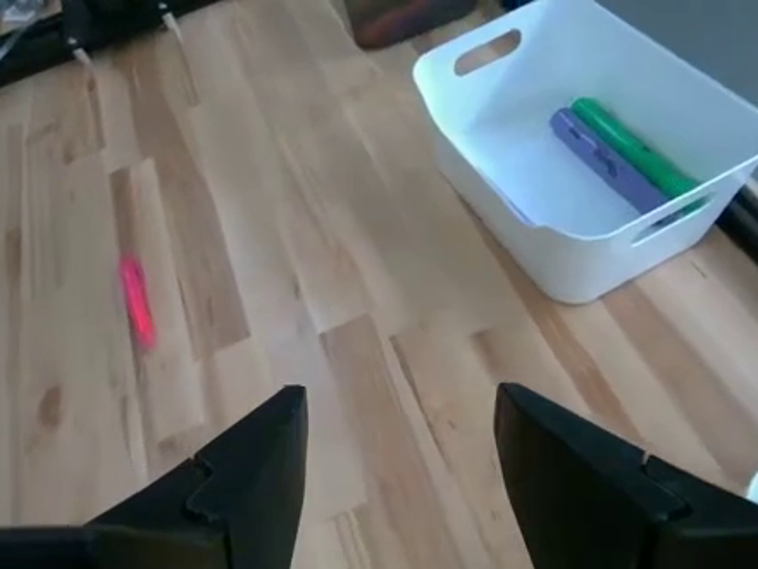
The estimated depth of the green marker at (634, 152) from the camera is 0.380 m.
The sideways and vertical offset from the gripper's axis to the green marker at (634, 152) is 0.181 m to the right and 0.023 m up.
